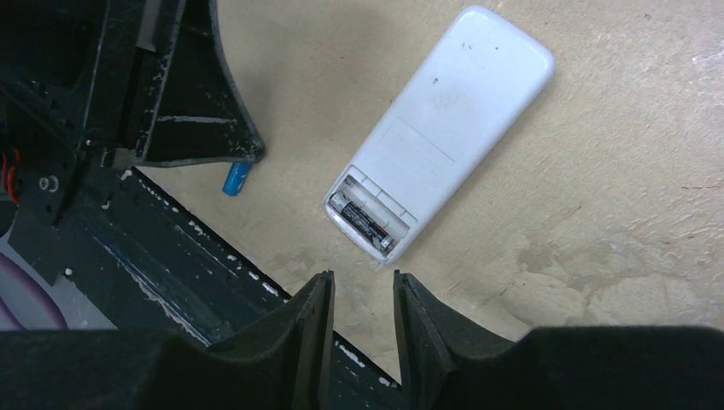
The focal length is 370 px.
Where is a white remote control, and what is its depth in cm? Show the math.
Location: (444, 128)
Edges: (354, 242), (518, 28)
Span in the image = sqrt((518 - 354)^2 + (242 - 28)^2) = 270 px
Actual span ≈ 13.2 cm
Distance = focal length * actual span / span in the image = 370 * 13.2 / 270 = 18.1 cm
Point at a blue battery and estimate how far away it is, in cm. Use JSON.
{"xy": [236, 178], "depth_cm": 24.0}
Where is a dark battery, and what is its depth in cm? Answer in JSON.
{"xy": [367, 224], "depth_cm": 20.3}
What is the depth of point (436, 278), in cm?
20.6
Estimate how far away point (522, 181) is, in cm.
18.8
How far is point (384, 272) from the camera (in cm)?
21.6
